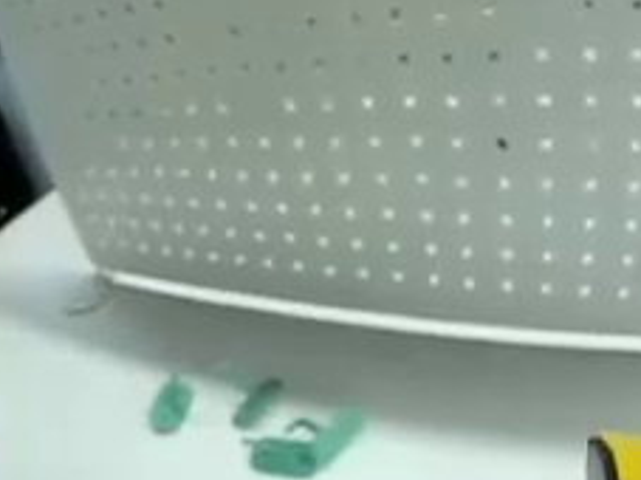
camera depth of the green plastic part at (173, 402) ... 402 mm
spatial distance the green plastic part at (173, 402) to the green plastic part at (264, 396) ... 66 mm
